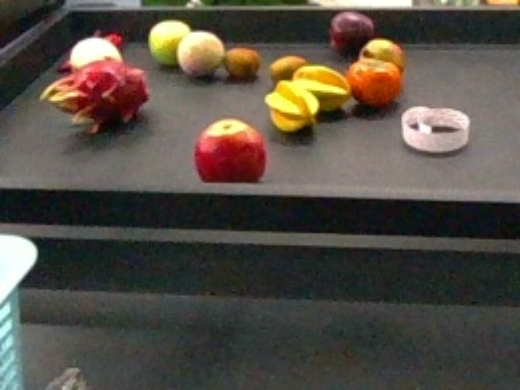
Prompt: For a person standing opposite the camera and facing it, which side of the red apple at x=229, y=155 is the tape roll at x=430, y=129 on from their point of view, left or right?
Response: left

Prompt: If your gaze crosses the photo side to side and lands on the dragon fruit at x=105, y=91 earlier than the red apple, which edge is it heading toward, right or left?
Response: right

Prompt: If the camera photo were rotated 180 degrees, which side of the tape roll would the dragon fruit at x=105, y=91 appear on: left or right?
Response: right

Prompt: After turning the picture upside down, would the dragon fruit at x=105, y=91 end up nearer the top edge than the red apple?
Response: no

